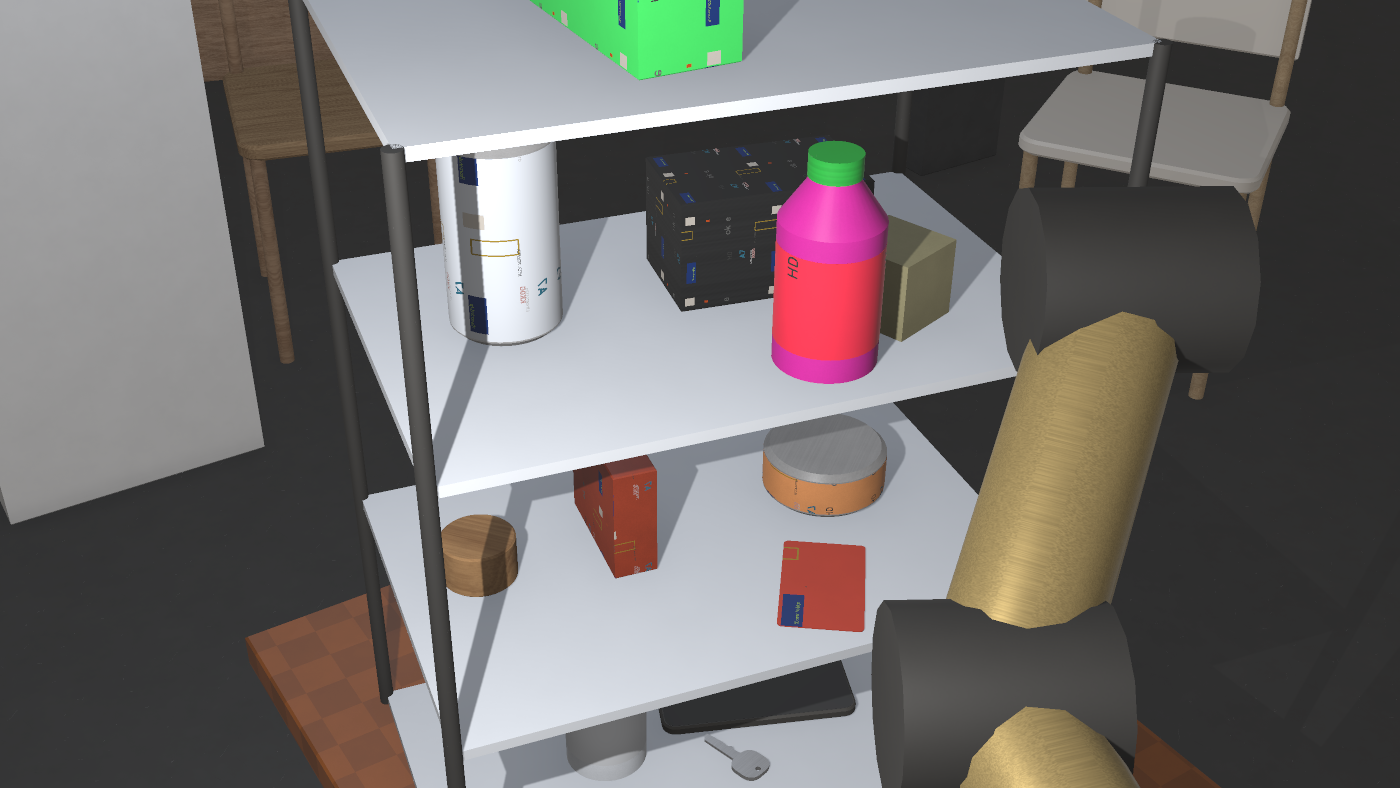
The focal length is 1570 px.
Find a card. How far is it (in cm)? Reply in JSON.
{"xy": [822, 586], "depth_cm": 99.7}
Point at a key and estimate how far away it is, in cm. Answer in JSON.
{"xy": [741, 760], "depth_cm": 111.3}
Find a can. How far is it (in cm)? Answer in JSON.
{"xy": [502, 243], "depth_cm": 85.4}
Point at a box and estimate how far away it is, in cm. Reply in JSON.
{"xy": [621, 512], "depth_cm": 97.6}
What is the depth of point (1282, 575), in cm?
255.3
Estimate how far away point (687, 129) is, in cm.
410.0
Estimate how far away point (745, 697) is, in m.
1.16
